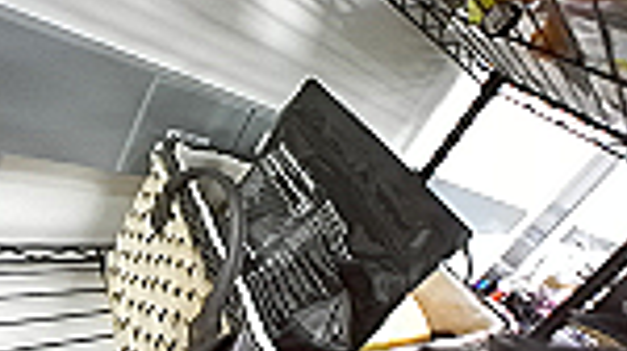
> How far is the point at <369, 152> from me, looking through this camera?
About 293 mm
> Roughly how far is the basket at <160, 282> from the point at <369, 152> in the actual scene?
About 218 mm
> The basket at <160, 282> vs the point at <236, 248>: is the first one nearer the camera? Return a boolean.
False
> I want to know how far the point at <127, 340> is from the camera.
About 346 mm
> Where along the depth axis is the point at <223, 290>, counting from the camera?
About 254 mm
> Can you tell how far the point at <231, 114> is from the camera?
About 470 mm
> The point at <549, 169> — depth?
About 1307 mm
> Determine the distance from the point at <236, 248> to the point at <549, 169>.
About 1357 mm
